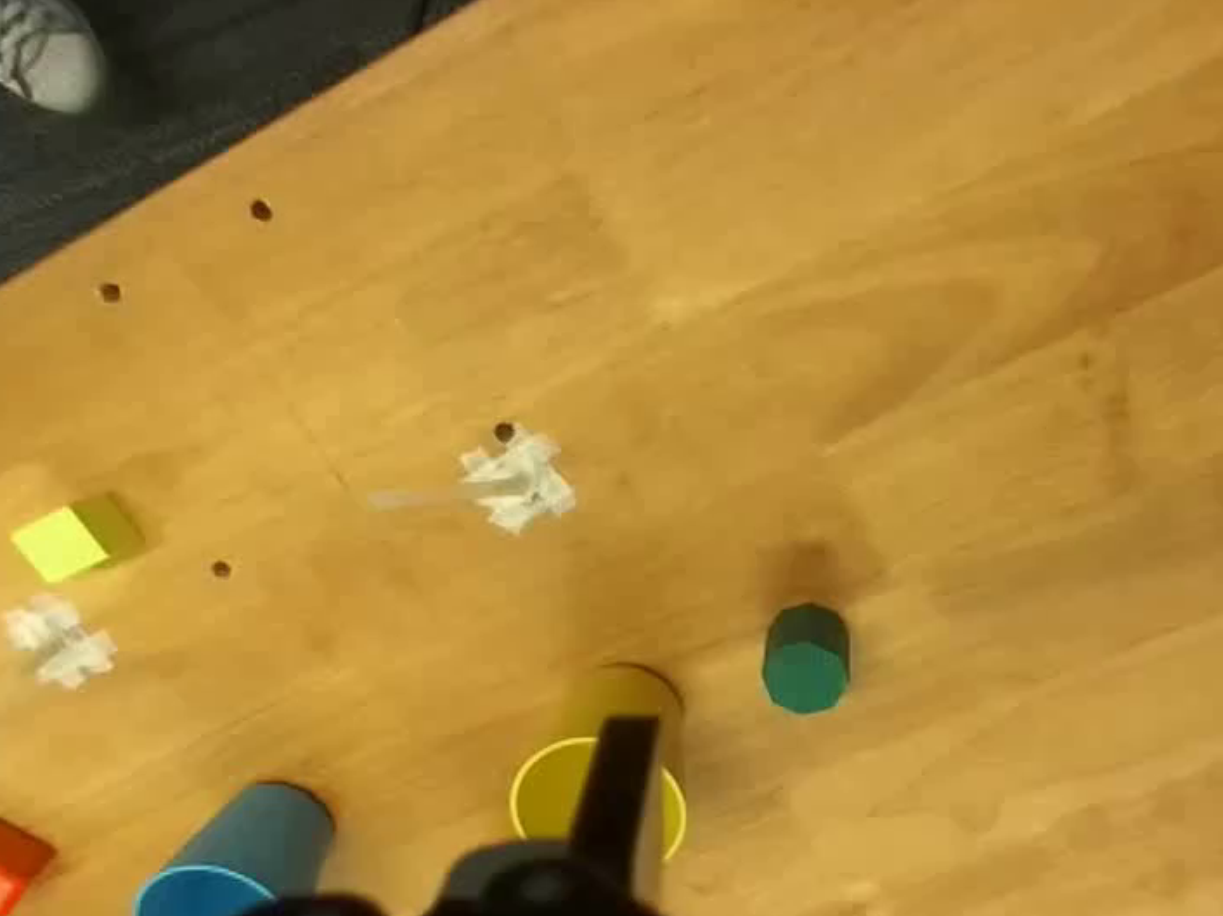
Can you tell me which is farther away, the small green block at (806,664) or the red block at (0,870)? The red block.
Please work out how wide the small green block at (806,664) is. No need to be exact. 4 centimeters.
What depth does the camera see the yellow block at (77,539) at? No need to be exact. 57 centimeters.
